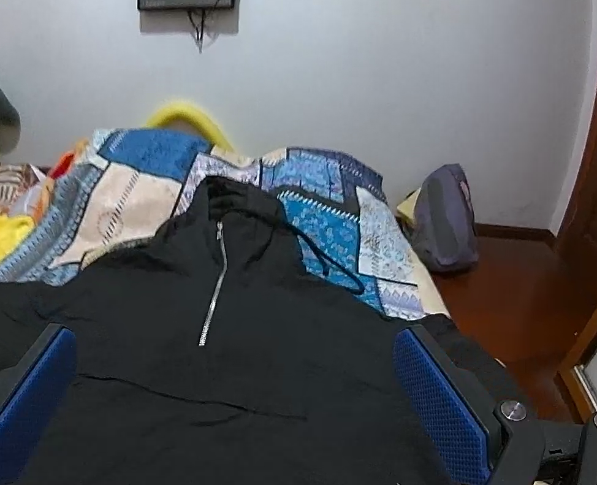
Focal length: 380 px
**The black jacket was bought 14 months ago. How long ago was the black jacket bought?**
14 months ago

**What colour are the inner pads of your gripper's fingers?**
Blue

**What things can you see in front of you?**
I can see a black jacket with a zip, a patchwork cover, a grey bag on the floor, a yellow curved object and some colourful fabric.

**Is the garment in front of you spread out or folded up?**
It is spread out flat.

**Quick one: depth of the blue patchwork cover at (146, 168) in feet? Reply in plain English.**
The camera sees the blue patchwork cover at (146, 168) at a depth of 2.4 ft.

